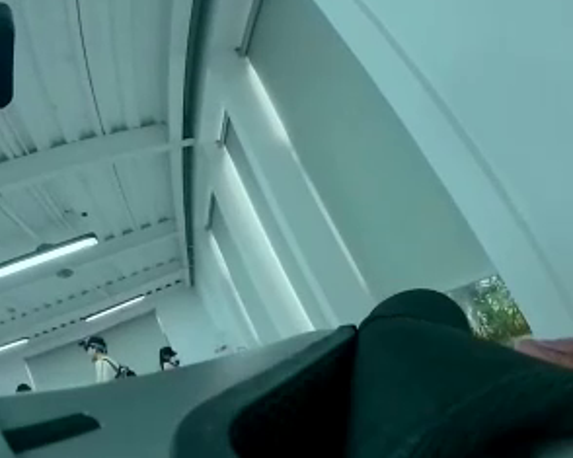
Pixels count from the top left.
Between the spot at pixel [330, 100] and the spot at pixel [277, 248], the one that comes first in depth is the spot at pixel [330, 100].
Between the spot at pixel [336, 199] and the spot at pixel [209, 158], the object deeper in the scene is the spot at pixel [209, 158].
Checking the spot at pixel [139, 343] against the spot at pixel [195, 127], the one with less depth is the spot at pixel [195, 127].
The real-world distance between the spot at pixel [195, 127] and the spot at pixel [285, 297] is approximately one hundred fifty-three centimetres.
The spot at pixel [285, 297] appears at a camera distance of two hundred twenty-three centimetres.
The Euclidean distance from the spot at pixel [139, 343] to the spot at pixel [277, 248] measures four hundred forty-six centimetres.
